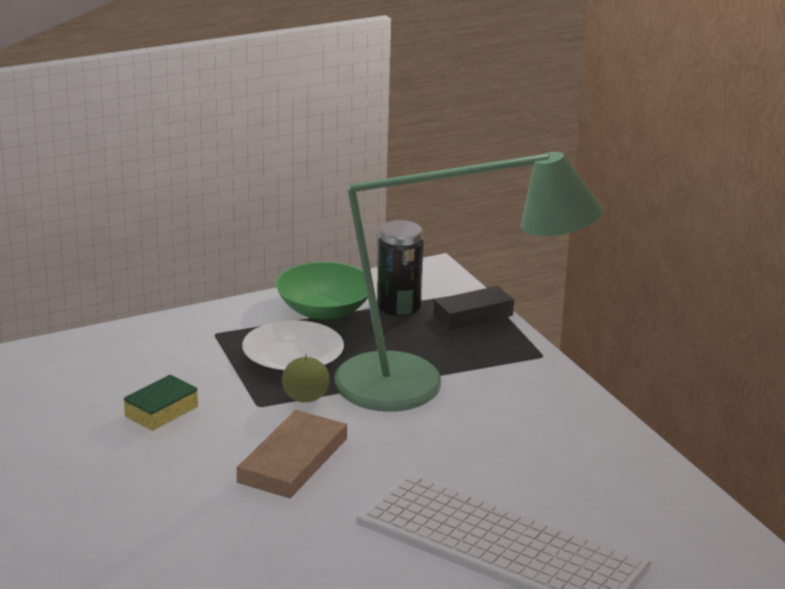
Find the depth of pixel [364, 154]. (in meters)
3.10 meters

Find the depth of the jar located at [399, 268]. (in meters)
2.70 meters

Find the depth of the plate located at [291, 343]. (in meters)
2.65 meters

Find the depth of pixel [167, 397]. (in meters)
2.45 meters

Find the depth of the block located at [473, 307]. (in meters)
2.72 meters

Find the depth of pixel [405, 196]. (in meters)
5.33 meters

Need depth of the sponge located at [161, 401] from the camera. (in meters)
2.44 meters

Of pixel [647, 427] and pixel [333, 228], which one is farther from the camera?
Pixel [333, 228]

